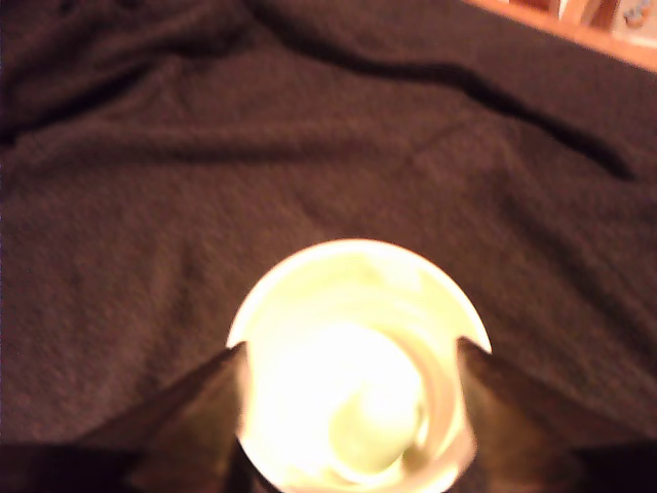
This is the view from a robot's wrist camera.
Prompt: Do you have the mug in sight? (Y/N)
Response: Y

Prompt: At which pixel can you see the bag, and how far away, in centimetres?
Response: no bag in view

